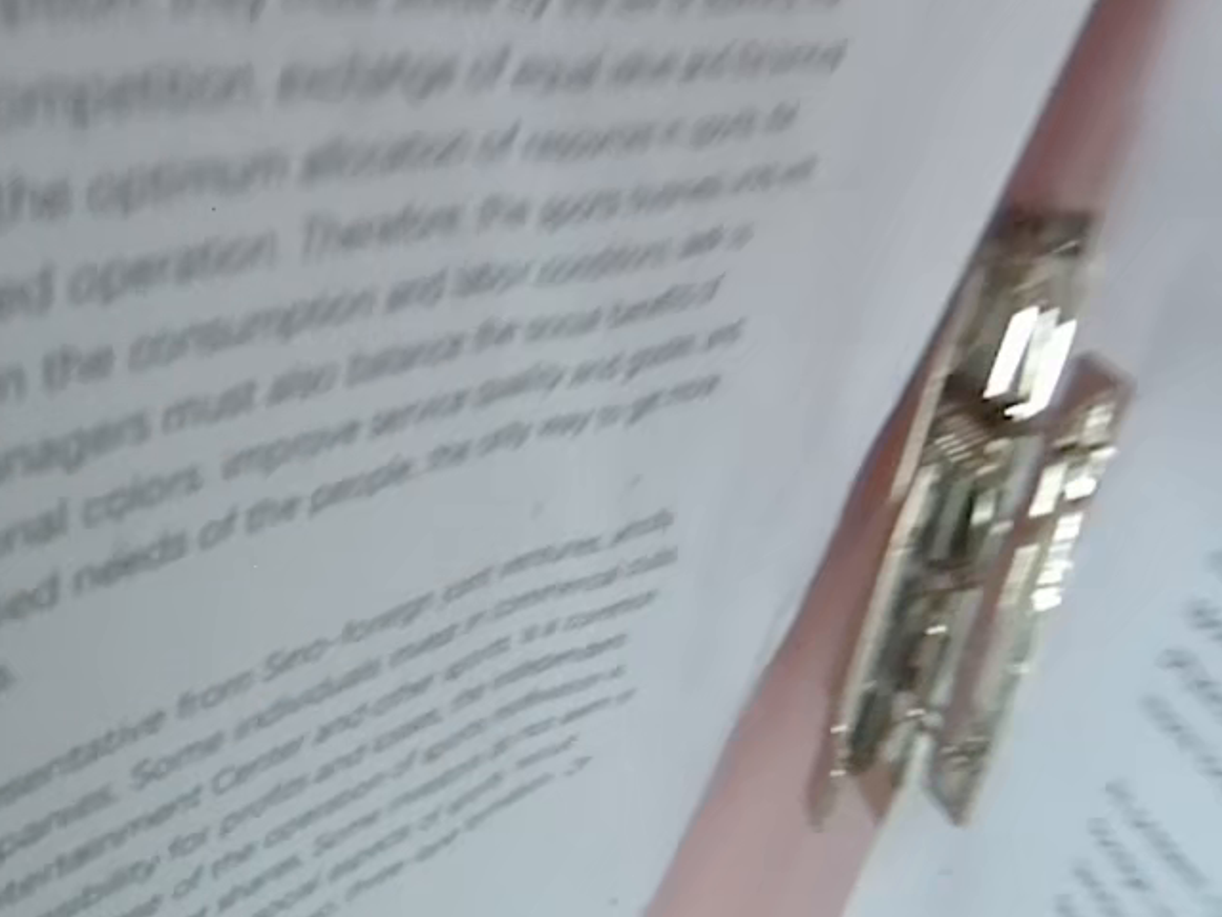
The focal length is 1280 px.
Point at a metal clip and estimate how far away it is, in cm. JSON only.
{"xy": [1007, 449], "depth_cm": 17.0}
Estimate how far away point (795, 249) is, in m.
0.14
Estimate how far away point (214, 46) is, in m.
0.08
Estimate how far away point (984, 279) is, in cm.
17.2
